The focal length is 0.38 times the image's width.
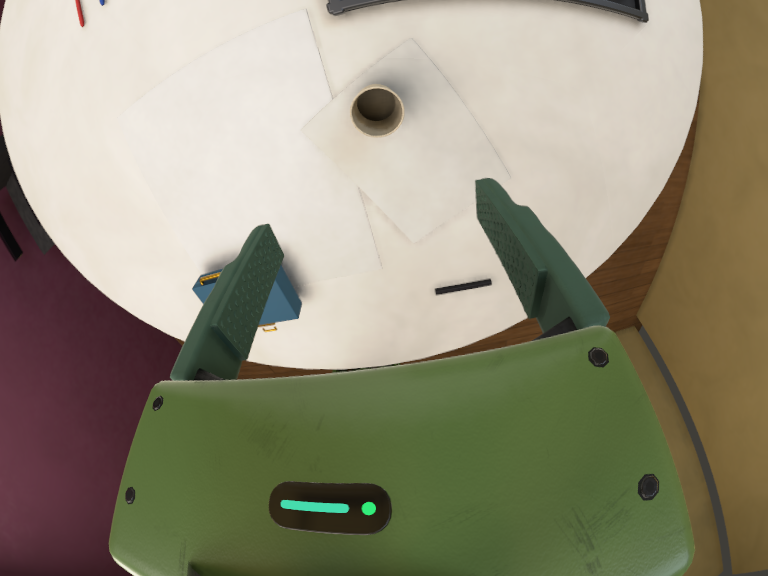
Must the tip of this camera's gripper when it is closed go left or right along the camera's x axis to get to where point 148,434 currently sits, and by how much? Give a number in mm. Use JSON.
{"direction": "left", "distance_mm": 48}

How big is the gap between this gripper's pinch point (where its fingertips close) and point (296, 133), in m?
0.44

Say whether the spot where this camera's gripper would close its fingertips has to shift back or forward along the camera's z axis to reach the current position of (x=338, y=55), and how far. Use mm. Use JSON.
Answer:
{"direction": "forward", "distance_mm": 241}

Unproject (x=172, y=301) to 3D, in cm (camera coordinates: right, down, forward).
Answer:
(-66.8, 4.3, 75.9)

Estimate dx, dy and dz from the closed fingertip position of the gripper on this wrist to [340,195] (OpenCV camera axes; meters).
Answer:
(-0.082, -0.151, 0.424)

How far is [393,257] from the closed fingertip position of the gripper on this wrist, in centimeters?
53.7

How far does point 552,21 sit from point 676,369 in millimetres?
2619

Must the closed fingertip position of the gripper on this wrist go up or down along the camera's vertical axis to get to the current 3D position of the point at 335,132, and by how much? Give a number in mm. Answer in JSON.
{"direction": "up", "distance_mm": 247}

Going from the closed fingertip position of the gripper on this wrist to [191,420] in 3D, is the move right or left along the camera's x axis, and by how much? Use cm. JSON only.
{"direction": "left", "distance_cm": 3.4}

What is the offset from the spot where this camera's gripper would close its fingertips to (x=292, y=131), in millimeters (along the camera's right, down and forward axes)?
(-163, -254, 329)

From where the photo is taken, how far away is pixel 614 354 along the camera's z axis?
1.57 inches

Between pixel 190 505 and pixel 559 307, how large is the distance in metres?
0.10

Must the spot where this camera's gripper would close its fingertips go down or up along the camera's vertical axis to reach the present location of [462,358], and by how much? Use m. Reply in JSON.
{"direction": "down", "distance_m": 0.047}

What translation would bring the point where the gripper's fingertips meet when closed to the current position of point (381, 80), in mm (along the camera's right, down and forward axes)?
(2, -320, 272)

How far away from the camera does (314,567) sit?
0.087 ft

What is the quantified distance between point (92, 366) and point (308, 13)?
6.782 feet

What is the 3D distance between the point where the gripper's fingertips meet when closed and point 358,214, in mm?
472

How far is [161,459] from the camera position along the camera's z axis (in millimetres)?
41

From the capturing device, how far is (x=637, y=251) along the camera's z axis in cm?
154.9

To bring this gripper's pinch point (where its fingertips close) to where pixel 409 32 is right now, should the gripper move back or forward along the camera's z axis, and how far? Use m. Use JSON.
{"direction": "forward", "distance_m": 0.215}
